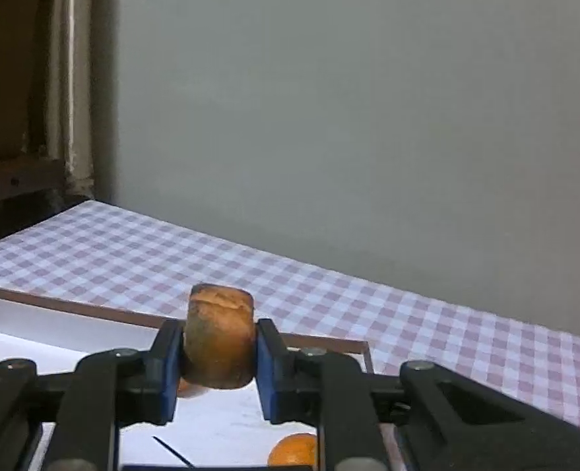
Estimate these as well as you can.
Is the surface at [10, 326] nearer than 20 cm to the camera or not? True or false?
false
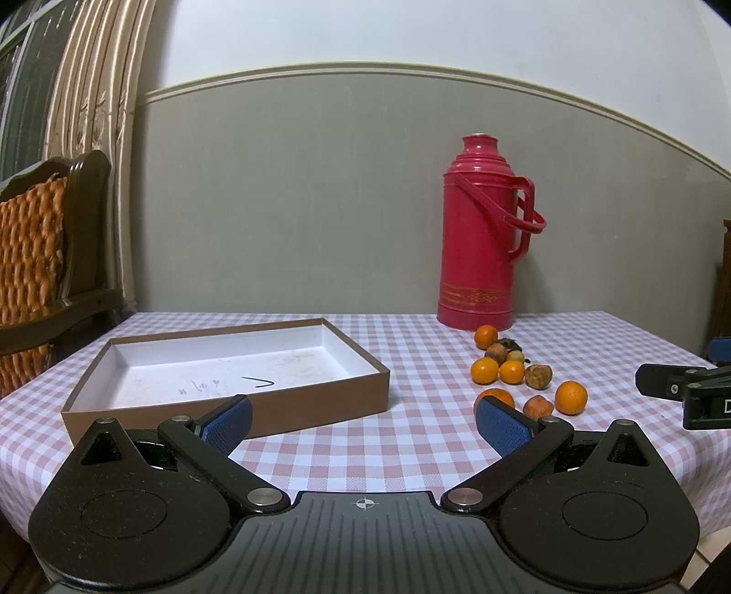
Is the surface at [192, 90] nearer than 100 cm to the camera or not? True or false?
true
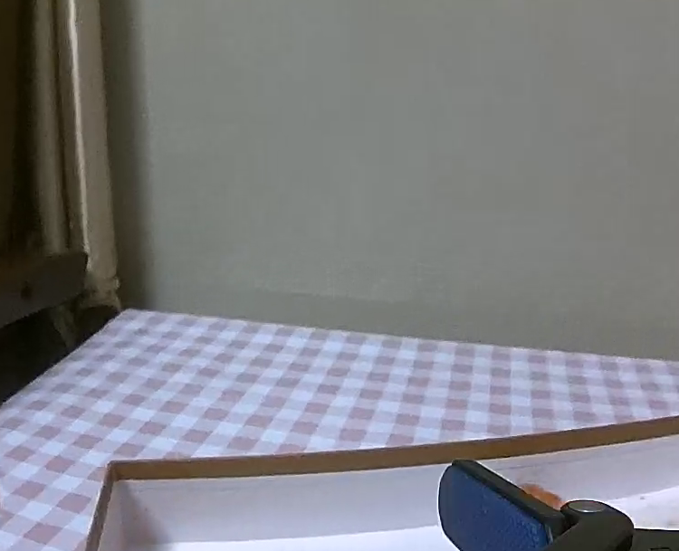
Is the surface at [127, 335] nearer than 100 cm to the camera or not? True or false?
true
